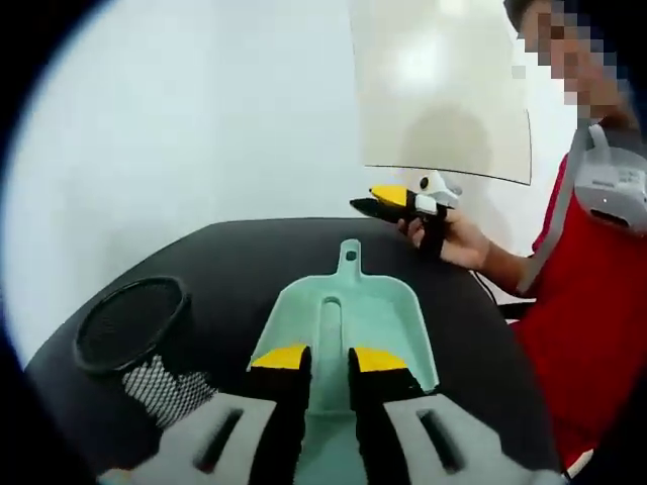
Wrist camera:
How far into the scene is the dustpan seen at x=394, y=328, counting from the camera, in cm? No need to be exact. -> approximately 18 cm
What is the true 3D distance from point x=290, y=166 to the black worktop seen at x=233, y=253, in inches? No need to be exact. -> approximately 13 in
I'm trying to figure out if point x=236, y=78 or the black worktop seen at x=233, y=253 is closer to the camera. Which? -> the black worktop seen at x=233, y=253
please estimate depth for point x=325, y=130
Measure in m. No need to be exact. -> approximately 0.53 m
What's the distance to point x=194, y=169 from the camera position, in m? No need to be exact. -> approximately 0.56 m
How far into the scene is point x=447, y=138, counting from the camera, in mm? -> approximately 475 mm
